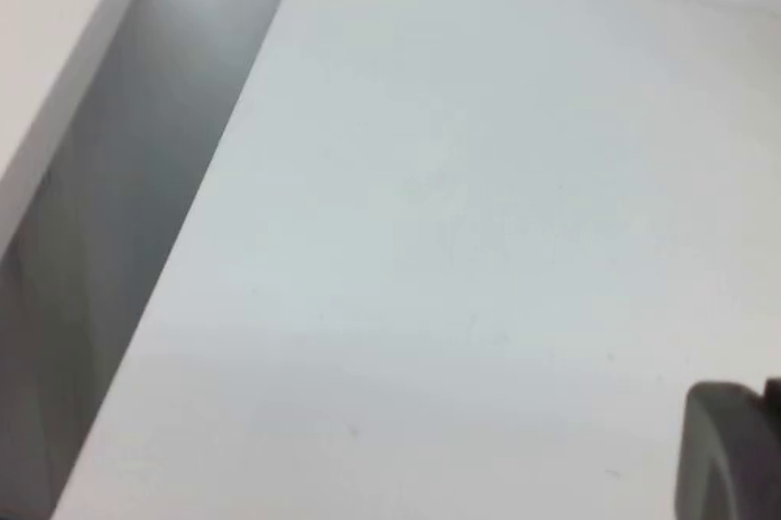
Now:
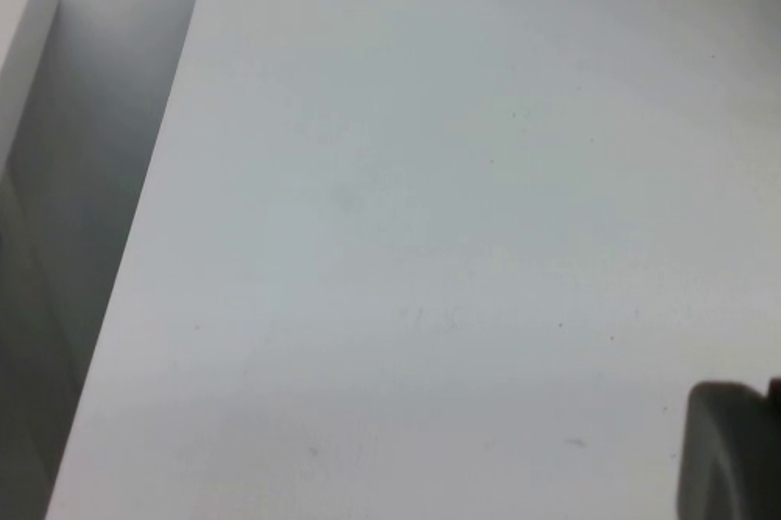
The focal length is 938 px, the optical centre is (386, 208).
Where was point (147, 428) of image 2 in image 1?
[190, 382]
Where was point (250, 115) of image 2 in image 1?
[327, 101]
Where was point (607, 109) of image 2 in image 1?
[677, 160]
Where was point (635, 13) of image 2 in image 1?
[716, 72]
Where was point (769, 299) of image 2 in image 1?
out of view
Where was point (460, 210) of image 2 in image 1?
[521, 231]
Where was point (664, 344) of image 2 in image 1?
hidden
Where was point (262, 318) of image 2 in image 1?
[315, 297]
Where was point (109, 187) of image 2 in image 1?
[161, 150]
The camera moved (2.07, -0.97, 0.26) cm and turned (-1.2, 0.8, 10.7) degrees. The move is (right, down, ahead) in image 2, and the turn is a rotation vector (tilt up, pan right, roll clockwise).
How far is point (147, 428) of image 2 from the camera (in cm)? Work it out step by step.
Same point in image 1: (190, 382)
Lens distortion: small
Without the rotation = (190, 382) rotated by (1.2, -0.8, -10.7) degrees = (211, 397)
Disparity in x = 211 - 147 = 64 px
Pixels from centre = 211 - 386 = -175 px
Depth = (focal length * move right - pixels from centre * move ahead) / disparity = (938 * 2.07 - (-175) * 0.26) / 64 = (1941.66 - (-45.5)) / 64 = 1987.16 / 64 = 31.0 cm
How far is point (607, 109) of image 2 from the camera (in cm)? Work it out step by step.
Same point in image 1: (677, 160)
Lens distortion: small
Without the rotation = (677, 160) rotated by (1.2, -0.8, -10.7) degrees = (648, 89)
Disparity in x = 648 - 607 = 41 px
Pixels from centre = 648 - 386 = 262 px
Depth = (focal length * move right - pixels from centre * move ahead) / disparity = (938 * 2.07 - 262 * 0.26) / 41 = (1941.66 - 68.12) / 41 = 1873.54 / 41 = 45.7 cm
